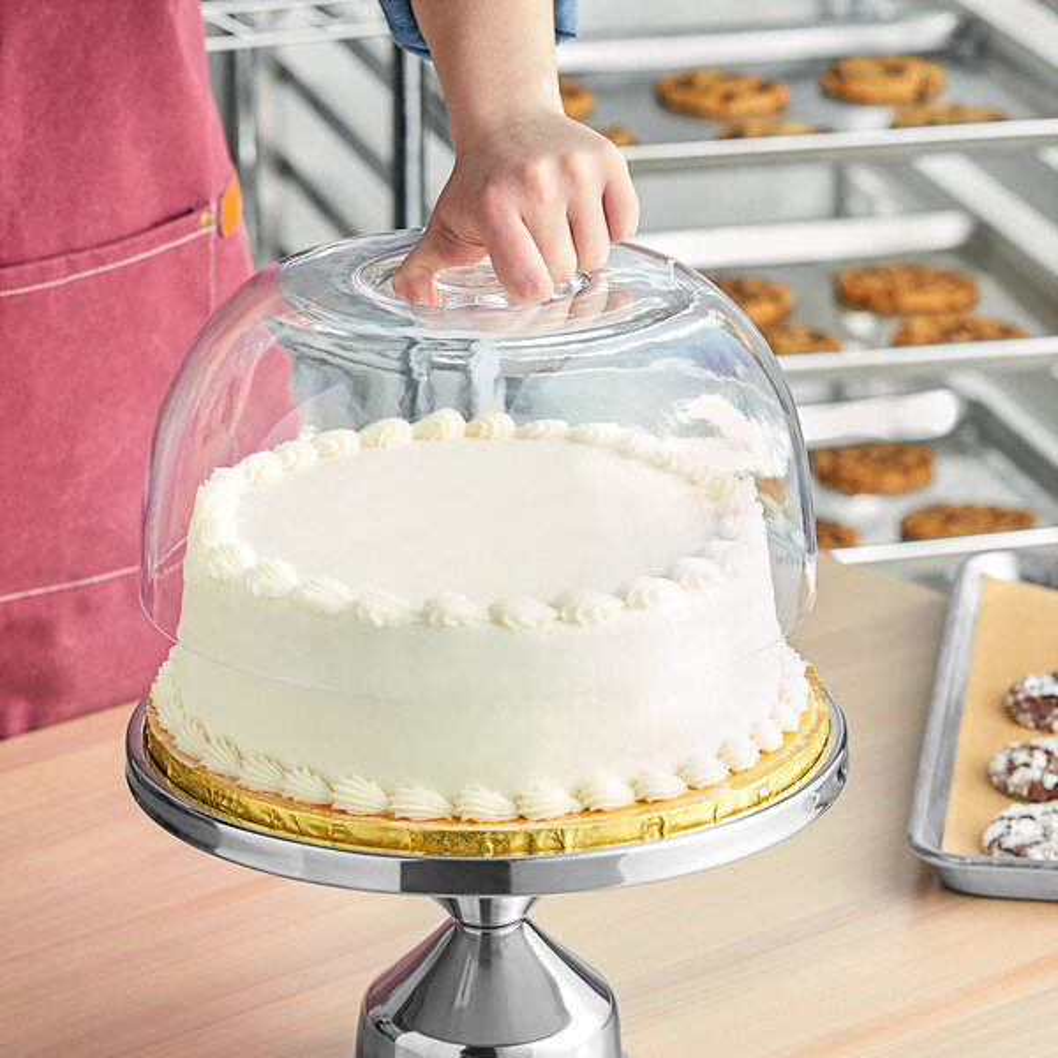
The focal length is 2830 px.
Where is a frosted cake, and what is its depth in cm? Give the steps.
Pixel: (475, 621)
Endpoints: (184, 621), (776, 621)
Apparent size = 776 - 184 = 592 px
Actual size ≈ 25.7 cm
Depth = focal length × actual size / apparent size = 2830 × 25.7 / 592 = 122.9 cm
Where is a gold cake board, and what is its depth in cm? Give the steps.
Pixel: (503, 834)
Endpoints: (170, 787), (820, 760)
Apparent size = √((820 - 170)² + (787 - 760)²) = 651 px
Actual size ≈ 27.4 cm
Depth = focal length × actual size / apparent size = 2830 × 27.4 / 651 = 119.1 cm
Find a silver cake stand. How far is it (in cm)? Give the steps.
Pixel: (491, 912)
Endpoints: (157, 822), (829, 806)
Apparent size = √((829 - 157)² + (822 - 806)²) = 672 px
Actual size ≈ 30.4 cm
Depth = focal length × actual size / apparent size = 2830 × 30.4 / 672 = 128.0 cm
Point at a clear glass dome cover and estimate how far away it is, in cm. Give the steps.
Pixel: (480, 369)
Endpoints: (168, 395), (787, 395)
Apparent size = 787 - 168 = 619 px
Actual size ≈ 29.4 cm
Depth = focal length × actual size / apparent size = 2830 × 29.4 / 619 = 134.4 cm
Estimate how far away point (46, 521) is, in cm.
173.7
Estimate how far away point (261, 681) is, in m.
1.233
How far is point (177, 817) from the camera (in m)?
1.216
